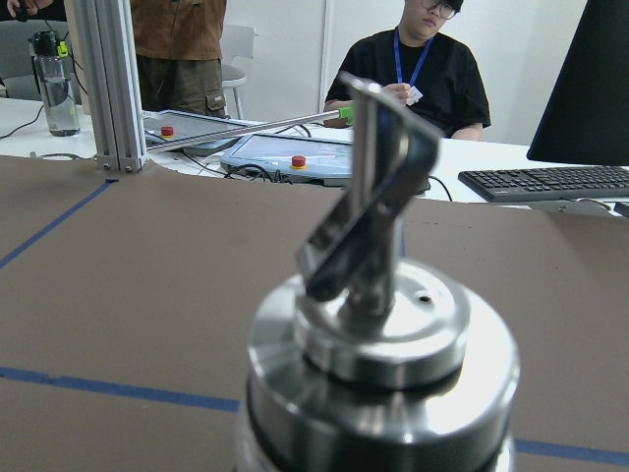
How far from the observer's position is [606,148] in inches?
28.33

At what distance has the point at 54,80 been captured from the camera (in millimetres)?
1053

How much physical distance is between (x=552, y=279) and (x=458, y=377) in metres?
0.39

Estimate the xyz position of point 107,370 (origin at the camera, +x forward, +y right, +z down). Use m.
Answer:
(0.337, -0.155, 0.101)

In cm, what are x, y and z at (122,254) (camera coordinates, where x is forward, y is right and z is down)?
(47.7, -20.3, 2.1)

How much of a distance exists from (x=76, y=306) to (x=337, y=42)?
2204 millimetres

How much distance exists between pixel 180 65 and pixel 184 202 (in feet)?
3.80

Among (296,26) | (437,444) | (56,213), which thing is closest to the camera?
(437,444)

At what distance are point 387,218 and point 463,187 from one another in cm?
88.0

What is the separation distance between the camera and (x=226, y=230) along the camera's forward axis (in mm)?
537

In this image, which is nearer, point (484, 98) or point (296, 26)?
point (484, 98)

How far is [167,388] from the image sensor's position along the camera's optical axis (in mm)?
326

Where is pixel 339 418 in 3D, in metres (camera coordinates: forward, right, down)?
(0.149, 0.008, 0.060)

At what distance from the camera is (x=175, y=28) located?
1516 millimetres

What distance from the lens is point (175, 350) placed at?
1.182ft

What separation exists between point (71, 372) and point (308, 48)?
227.2 cm

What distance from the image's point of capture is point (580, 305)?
0.45 m

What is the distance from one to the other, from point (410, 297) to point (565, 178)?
39.08 inches

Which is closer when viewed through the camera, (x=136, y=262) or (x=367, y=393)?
(x=367, y=393)

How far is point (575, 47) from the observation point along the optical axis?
62.8 cm

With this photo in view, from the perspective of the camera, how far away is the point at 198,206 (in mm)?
589

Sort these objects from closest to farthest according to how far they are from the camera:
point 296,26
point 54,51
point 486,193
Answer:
1. point 486,193
2. point 54,51
3. point 296,26

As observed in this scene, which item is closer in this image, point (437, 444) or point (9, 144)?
point (437, 444)
